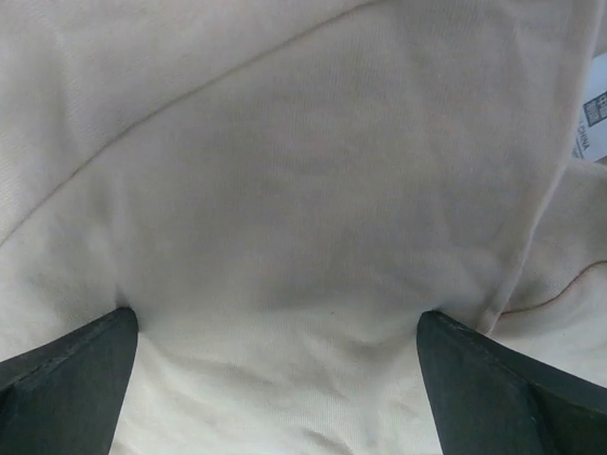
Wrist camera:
Operator: depth from camera for the white label seen at (x=606, y=108)
A. 58 millimeters B. 188 millimeters C. 104 millimeters
Robot: C
Operator: right of the claw: the white label seen at (x=606, y=108)?
A. No B. Yes
Robot: B
